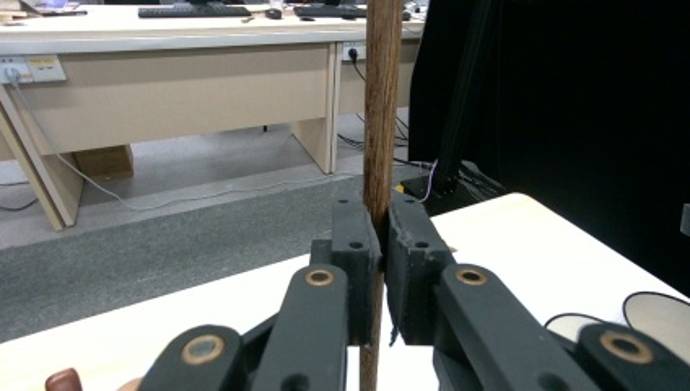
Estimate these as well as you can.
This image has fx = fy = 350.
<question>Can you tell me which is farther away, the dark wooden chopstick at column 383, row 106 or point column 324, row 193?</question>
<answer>point column 324, row 193</answer>
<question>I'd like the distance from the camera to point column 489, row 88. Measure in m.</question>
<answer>approximately 1.46 metres</answer>
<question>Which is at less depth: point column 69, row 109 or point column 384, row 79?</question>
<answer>point column 384, row 79</answer>
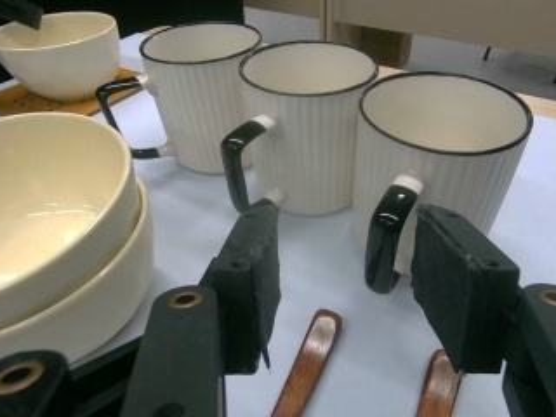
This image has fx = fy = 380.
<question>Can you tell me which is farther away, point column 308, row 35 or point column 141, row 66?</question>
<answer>point column 308, row 35</answer>
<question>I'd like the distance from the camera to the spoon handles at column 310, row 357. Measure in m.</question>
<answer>approximately 0.19 metres</answer>
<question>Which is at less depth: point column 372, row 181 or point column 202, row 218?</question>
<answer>point column 372, row 181</answer>
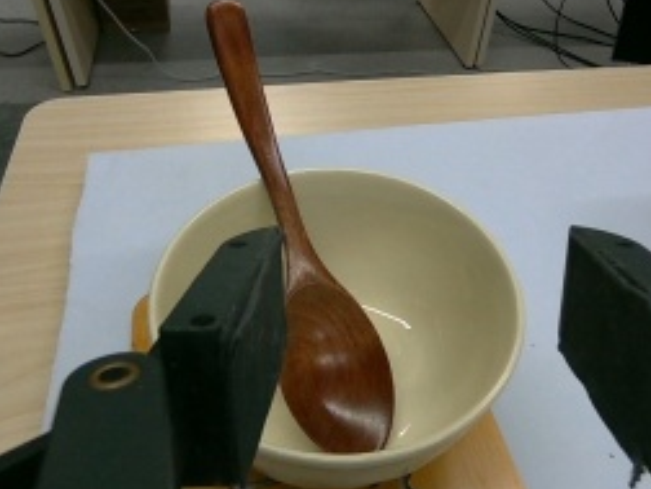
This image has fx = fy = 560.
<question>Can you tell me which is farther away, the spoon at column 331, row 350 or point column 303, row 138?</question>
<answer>point column 303, row 138</answer>
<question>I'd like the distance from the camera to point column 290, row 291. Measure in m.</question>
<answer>approximately 0.21 metres</answer>
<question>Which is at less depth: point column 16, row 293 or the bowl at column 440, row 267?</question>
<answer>the bowl at column 440, row 267</answer>
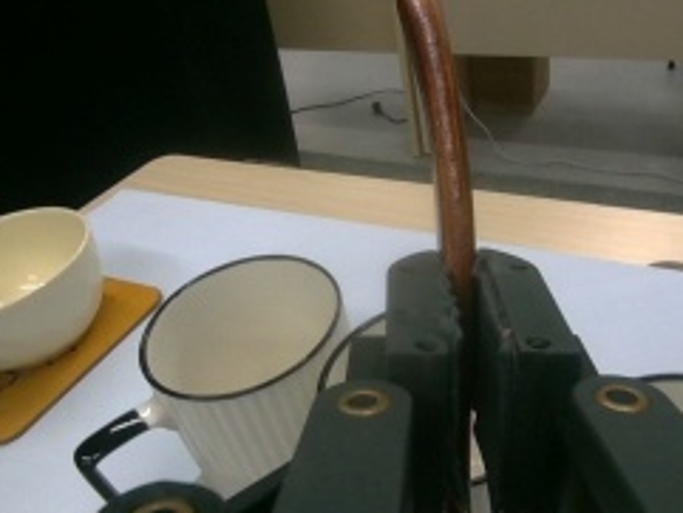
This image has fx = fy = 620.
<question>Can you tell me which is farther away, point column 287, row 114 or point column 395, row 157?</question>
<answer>point column 395, row 157</answer>
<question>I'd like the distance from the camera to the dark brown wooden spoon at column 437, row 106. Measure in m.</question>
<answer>approximately 0.09 metres</answer>
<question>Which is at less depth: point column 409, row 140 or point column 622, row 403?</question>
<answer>point column 622, row 403</answer>
